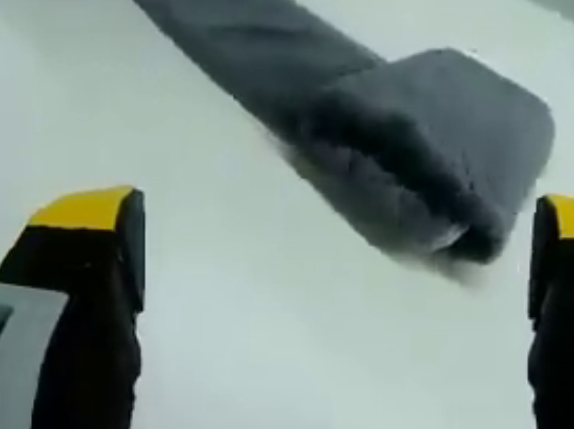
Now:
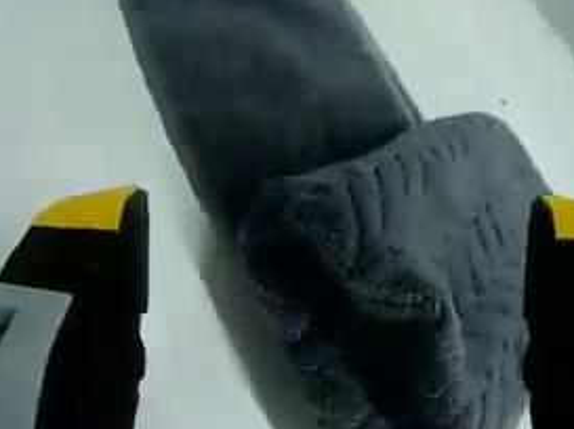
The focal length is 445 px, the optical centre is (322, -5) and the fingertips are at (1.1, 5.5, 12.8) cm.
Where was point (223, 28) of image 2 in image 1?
[257, 54]
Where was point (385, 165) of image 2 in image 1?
[366, 76]
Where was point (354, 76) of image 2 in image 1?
[347, 58]
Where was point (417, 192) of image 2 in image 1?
[391, 85]
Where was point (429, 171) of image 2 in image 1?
[400, 76]
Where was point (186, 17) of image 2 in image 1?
[233, 55]
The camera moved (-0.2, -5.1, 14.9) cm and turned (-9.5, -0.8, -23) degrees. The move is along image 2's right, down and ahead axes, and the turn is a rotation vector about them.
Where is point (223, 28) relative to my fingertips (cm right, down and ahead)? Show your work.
In image 1: (257, 54)
Lens distortion: small
With the camera's turn undone = (257, 54) rotated by (9.5, 0.8, 23) degrees = (260, -47)
Parallax in y = -47 - 28 = -75 px
Pixels from centre = -47 - (-5) = -42 px
Depth = (focal length * move down - pixels from centre * move ahead) / parallax = (445 * (-5.1) - (-42) * 14.9) / (-75) = (-2269.5 - (-625.8)) / (-75) = -1643.7 / (-75) = 21.9 cm
Right of the camera = (x - centre x) * depth / focal length = (223 - 322) * 21.9 / 445 = -4.9 cm
Down from the camera = (y - centre y) * depth / focal length = (28 - (-5)) * 21.9 / 445 = 1.6 cm
From the fingertips = (right, down, depth) - fingertips = (-4.9, 1.6, 21.9) - (1.1, 5.5, 12.8) = (-6.0, -3.9, 9.1) cm
Between the fingers? no
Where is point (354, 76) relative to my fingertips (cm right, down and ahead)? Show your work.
In image 1: (347, 58)
Lens distortion: small
With the camera's turn undone = (347, 58) rotated by (9.5, 0.8, 23) degrees = (341, -8)
Parallax in y = -8 - 76 = -84 px
Pixels from centre = -8 - (-5) = -3 px
Depth = (focal length * move down - pixels from centre * move ahead) / parallax = (445 * (-5.1) - (-3) * 14.9) / (-84) = (-2269.5 - (-44.7)) / (-84) = -2224.8 / (-84) = 26.5 cm
Right of the camera = (x - centre x) * depth / focal length = (354 - 322) * 26.5 / 445 = 1.9 cm
Down from the camera = (y - centre y) * depth / focal length = (76 - (-5)) * 26.5 / 445 = 4.8 cm
From the fingertips = (right, down, depth) - fingertips = (1.9, 4.8, 26.5) - (1.1, 5.5, 12.8) = (0.8, -0.7, 13.7) cm
Between the fingers? no
